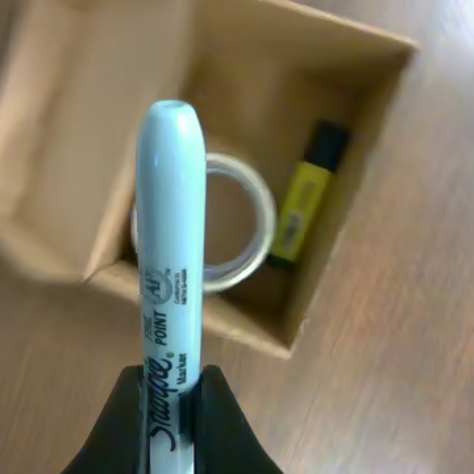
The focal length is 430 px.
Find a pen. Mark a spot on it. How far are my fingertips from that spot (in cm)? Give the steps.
Where the fingertips would meet: at (174, 389), depth ≈ 9.5 cm
Pen: at (170, 149), depth ≈ 7.1 cm
Forward = object depth - fingertip depth = 7.1 - 9.5 = -2.4 cm
Right of the fingertips ≈ 0.0 cm
Down from the fingertips ≈ -4.8 cm
Straight-line distance = √(forward² + right² + down²) = √((-2.4)² + 0.0² + (-4.8)²) = 5.4 cm
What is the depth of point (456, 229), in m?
0.329
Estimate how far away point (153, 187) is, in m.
0.073
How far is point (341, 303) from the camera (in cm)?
34.7
